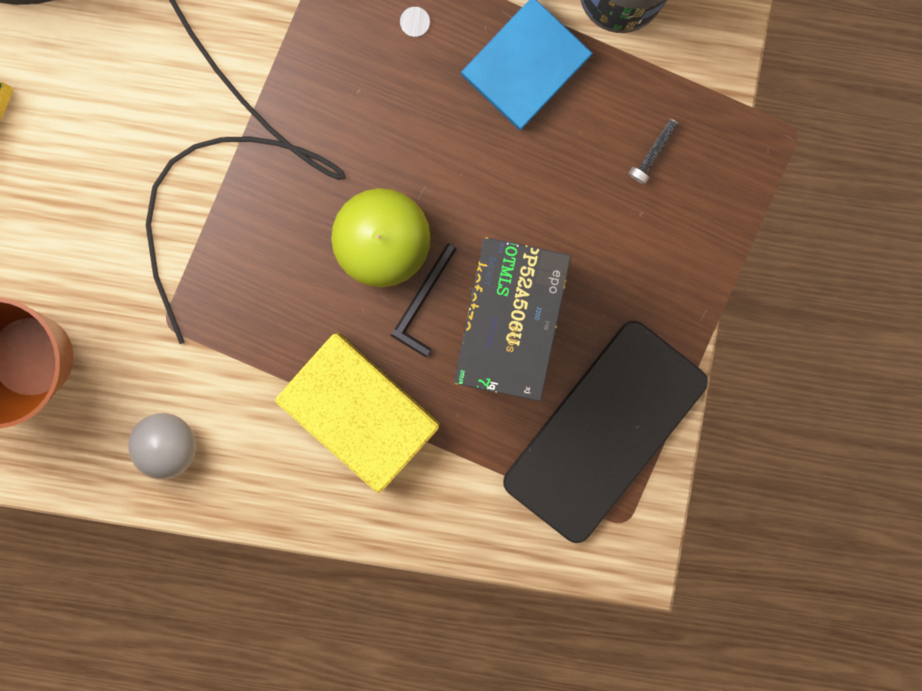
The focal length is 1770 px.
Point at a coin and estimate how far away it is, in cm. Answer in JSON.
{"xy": [415, 21], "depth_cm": 128.9}
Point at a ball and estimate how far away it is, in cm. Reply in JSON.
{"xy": [162, 446], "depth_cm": 125.6}
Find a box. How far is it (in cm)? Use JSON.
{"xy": [526, 64], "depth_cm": 127.2}
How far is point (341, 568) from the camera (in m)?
2.014
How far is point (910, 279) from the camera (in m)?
1.998
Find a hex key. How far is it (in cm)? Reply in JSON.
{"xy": [419, 301], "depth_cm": 129.2}
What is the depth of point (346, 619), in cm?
201.6
